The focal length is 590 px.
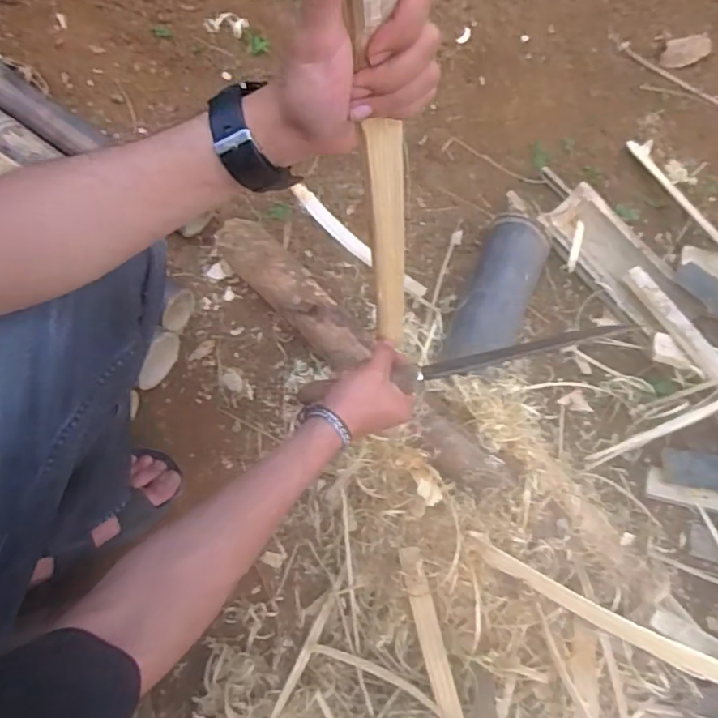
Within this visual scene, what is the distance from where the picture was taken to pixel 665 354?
783 mm

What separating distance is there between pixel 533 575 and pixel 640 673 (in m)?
0.143

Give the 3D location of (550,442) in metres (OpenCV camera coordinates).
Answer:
(0.253, 0.109, 0.783)

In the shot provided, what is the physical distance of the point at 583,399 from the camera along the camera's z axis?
0.802 meters

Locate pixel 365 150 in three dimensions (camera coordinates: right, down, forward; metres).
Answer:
(0.004, -0.130, 0.371)

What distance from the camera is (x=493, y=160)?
3.069 feet

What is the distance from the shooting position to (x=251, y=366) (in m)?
0.802

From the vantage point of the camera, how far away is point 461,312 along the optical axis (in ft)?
2.605

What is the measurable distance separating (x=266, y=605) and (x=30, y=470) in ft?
1.094

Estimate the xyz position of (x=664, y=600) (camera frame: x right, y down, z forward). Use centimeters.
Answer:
(34.8, 27.5, 67.8)

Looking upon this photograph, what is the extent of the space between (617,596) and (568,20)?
0.924m

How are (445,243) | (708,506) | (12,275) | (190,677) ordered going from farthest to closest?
(445,243)
(708,506)
(190,677)
(12,275)

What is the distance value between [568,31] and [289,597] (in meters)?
1.004

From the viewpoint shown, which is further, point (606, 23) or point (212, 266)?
point (606, 23)

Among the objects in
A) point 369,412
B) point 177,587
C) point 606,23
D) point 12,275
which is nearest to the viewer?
point 12,275

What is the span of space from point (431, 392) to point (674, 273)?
0.377m

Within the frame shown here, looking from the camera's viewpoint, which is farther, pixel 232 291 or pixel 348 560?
pixel 232 291

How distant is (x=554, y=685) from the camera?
2.069 feet

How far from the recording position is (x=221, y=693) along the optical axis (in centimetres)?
64.1

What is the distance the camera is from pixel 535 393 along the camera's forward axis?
0.792 meters

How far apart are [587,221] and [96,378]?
0.705 meters

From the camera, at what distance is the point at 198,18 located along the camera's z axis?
1.011m

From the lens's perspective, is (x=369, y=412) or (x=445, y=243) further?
(x=445, y=243)
